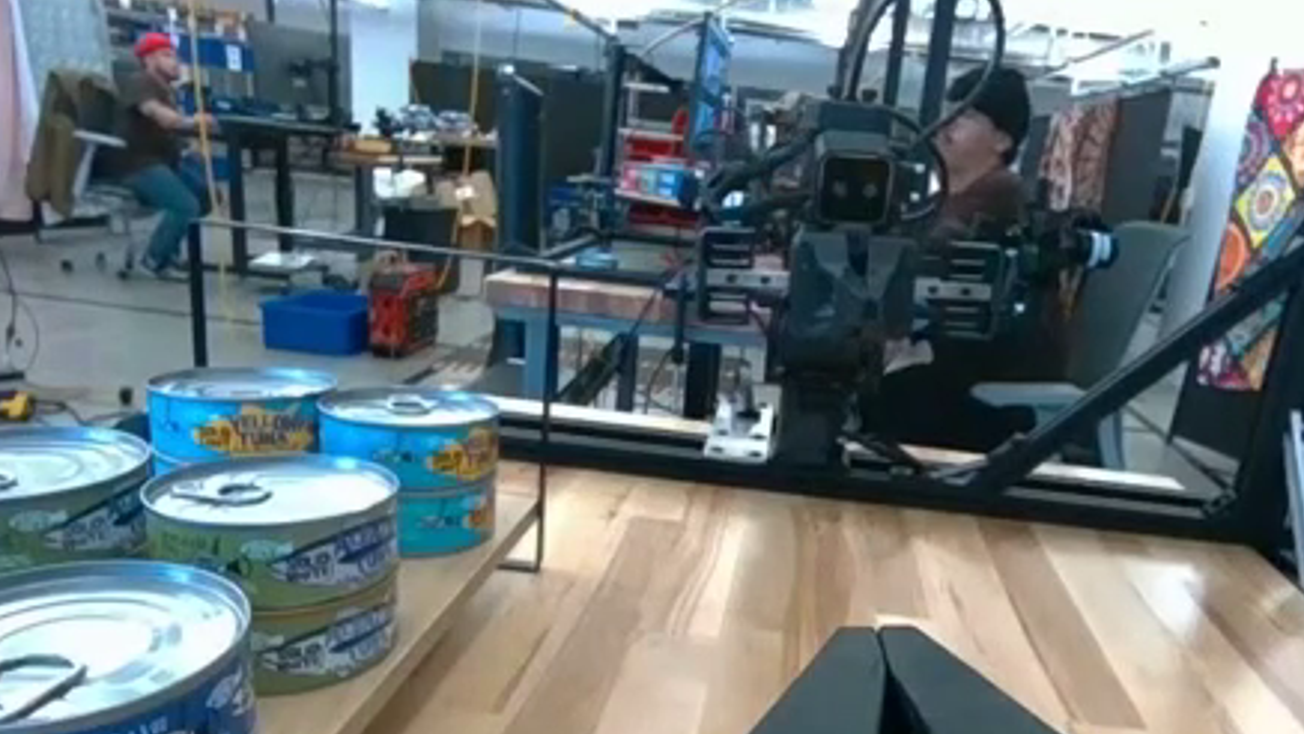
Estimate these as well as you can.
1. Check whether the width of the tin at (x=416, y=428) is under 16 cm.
Yep
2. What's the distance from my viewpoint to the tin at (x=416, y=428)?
Approx. 45.3 cm
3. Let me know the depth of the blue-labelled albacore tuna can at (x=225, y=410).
Approx. 45.1 cm
